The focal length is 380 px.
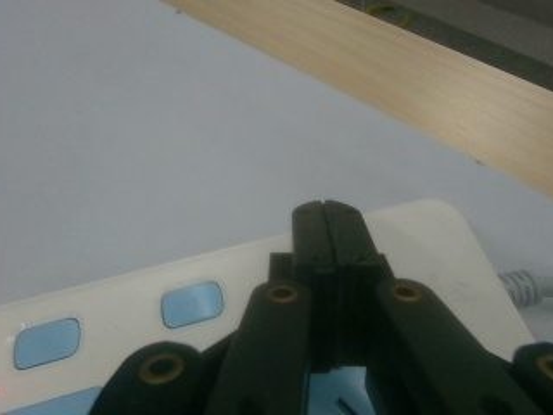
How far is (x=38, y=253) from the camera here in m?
0.160

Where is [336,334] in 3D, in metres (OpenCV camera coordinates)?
(0.013, 0.027, 0.080)

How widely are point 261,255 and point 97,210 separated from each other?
3.54 inches

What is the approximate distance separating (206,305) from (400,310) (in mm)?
65

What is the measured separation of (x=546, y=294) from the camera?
0.125m

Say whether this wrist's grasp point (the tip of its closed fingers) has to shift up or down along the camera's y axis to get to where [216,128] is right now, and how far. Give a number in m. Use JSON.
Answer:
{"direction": "up", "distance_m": 0.046}

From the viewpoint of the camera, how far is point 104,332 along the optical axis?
0.364ft

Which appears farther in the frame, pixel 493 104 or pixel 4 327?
pixel 493 104

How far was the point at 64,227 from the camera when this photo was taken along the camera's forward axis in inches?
6.52

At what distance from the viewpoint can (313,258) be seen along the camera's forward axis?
81 mm

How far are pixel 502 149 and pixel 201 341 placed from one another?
0.190 metres

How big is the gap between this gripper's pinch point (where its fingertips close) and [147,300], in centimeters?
5.6

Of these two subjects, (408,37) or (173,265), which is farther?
(408,37)

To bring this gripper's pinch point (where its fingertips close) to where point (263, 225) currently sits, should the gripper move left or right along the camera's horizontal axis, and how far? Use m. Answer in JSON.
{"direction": "left", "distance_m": 0.018}

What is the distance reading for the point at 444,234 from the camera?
0.404 feet

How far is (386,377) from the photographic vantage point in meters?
0.067

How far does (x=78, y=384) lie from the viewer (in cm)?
10.4

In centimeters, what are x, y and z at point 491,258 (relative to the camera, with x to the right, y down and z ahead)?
(8.8, 2.1, 15.0)

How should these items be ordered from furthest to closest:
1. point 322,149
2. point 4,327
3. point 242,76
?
point 242,76 → point 322,149 → point 4,327

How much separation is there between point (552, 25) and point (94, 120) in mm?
1788

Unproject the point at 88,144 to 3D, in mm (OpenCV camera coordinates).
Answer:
(-93, -31, 190)

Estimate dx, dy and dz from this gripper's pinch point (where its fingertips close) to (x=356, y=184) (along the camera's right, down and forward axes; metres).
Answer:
(0.024, -0.017, 0.060)

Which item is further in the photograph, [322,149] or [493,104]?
[493,104]

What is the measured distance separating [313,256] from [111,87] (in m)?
0.180

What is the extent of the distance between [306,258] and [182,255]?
0.089 meters

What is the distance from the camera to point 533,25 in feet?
4.586

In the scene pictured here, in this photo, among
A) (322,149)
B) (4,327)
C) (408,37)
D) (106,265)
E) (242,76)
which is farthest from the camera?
(408,37)
